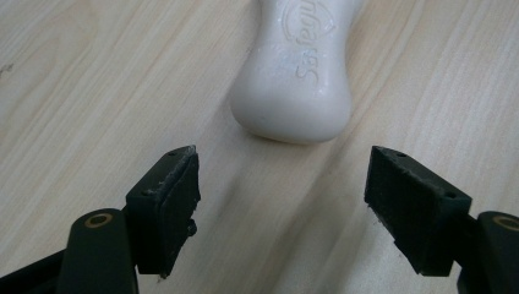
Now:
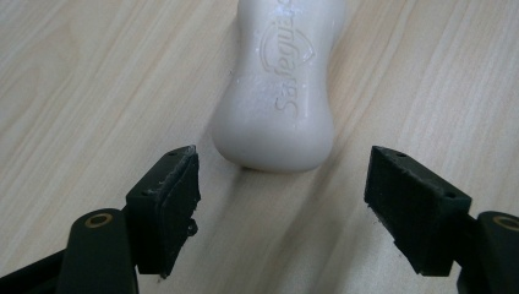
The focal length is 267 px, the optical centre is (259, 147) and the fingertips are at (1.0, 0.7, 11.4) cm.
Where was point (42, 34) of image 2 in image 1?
[63, 5]
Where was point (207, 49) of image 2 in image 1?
[225, 25]
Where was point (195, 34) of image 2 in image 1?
[214, 10]
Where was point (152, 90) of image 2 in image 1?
[170, 62]
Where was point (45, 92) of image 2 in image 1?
[65, 61]
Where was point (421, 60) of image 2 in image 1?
[438, 41]
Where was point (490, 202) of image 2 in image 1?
[494, 201]
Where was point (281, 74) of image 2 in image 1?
[302, 44]
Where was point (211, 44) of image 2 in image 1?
[229, 20]
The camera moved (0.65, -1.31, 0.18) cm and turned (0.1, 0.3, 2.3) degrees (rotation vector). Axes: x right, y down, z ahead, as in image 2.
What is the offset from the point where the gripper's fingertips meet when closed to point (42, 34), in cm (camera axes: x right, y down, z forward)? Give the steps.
In image 1: (63, 5)
Lens distortion: small
Corrected for the turn = (63, 5) rotated by (-0.1, -0.3, -2.3) degrees = (55, 13)
Shift in y = 13 - 34 = -21 px
Pixels from centre = 13 - 147 = -134 px
Depth = (focal length · move down - pixels from centre · move ahead) / shift = (267 · (-1.31) - (-134) · 0.18) / (-21) = (-349.77 - (-24.12)) / (-21) = -325.65 / (-21) = 15.5 cm
Right of the camera ≈ -12.8 cm
Down from the camera ≈ -6.6 cm
Offset = (right, down, depth) - fingertips = (-12.8, -6.6, 15.5) - (1.0, 0.7, 11.4) = (-13.8, -7.3, 4.1) cm
Between the fingers? no
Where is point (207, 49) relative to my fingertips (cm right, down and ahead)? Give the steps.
In image 1: (225, 25)
Lens distortion: small
Corrected for the turn = (225, 25) rotated by (-0.1, -0.3, -2.3) degrees = (219, 27)
Shift in y = 27 - 49 = -22 px
Pixels from centre = 27 - 147 = -120 px
Depth = (focal length · move down - pixels from centre · move ahead) / shift = (267 · (-1.31) - (-120) · 0.18) / (-22) = (-349.77 - (-21.6)) / (-22) = -328.17 / (-22) = 14.9 cm
Right of the camera = (x - centre x) · depth / focal length = (207 - 259) · 14.9 / 267 = -2.9 cm
Down from the camera = (y - centre y) · depth / focal length = (49 - 147) · 14.9 / 267 = -5.5 cm
Offset = (right, down, depth) - fingertips = (-2.9, -5.5, 14.9) - (1.0, 0.7, 11.4) = (-3.9, -6.2, 3.5) cm
Between the fingers? no
